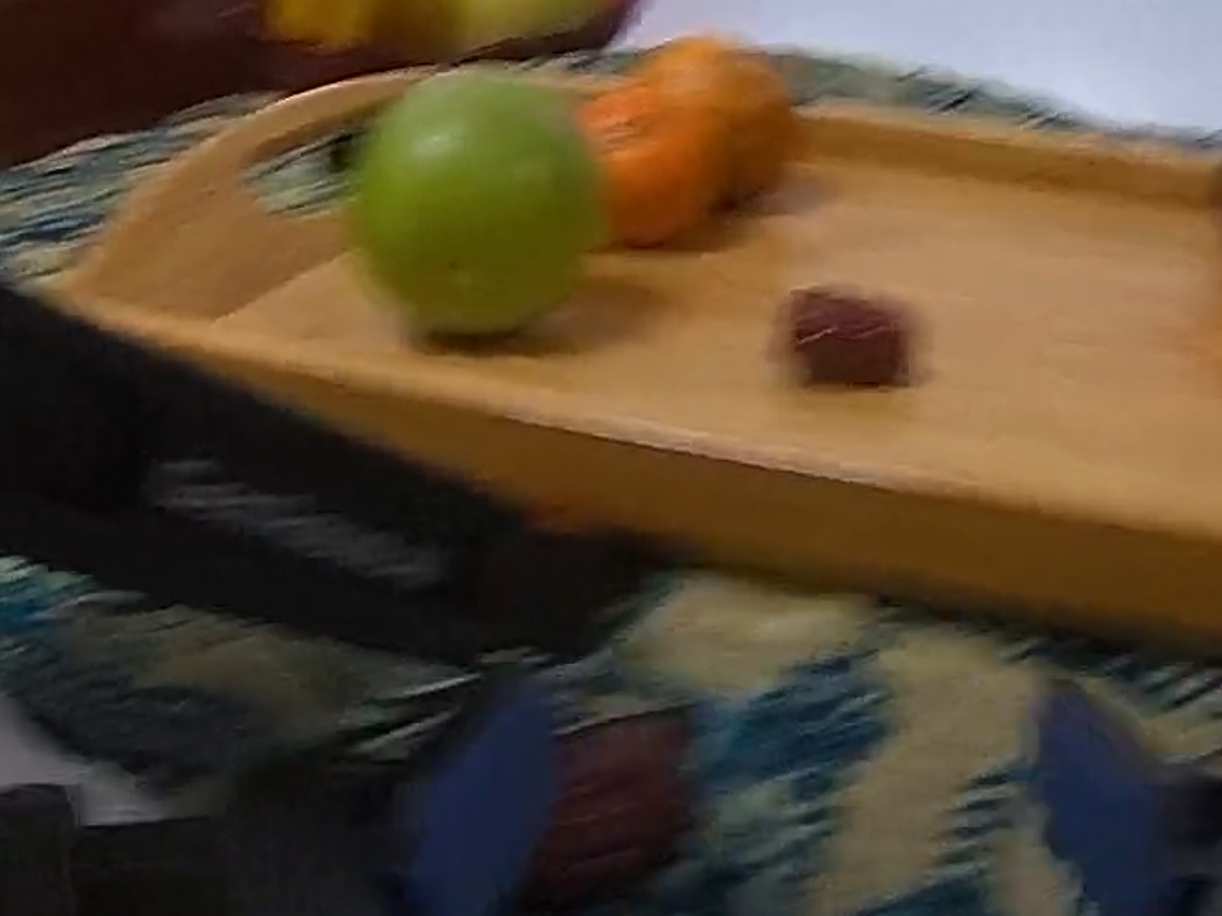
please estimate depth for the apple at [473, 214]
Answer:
It's 27.9 centimetres away.
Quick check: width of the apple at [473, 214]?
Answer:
It measures about 5.4 centimetres.
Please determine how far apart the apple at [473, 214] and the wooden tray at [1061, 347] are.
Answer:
Approximately 13.8 centimetres.
